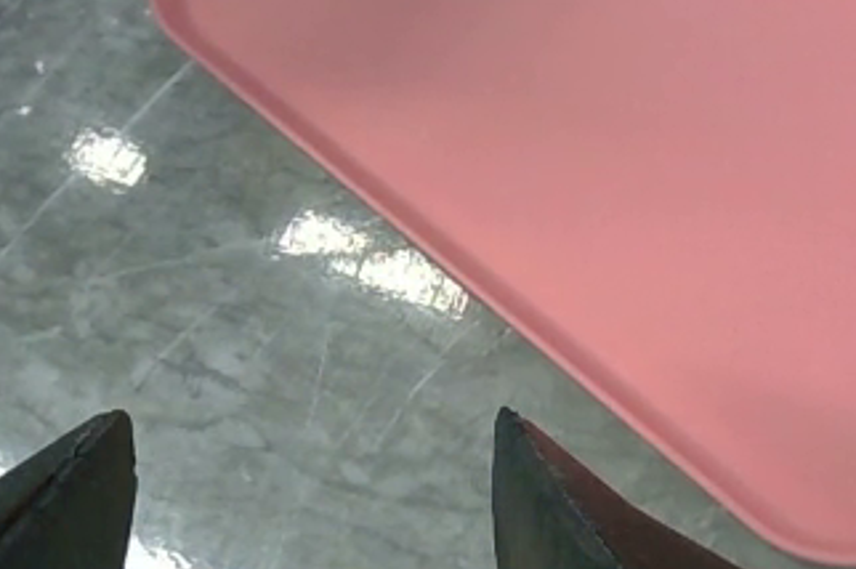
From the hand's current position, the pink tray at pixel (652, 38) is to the right.
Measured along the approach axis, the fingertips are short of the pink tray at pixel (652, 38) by 189 mm.
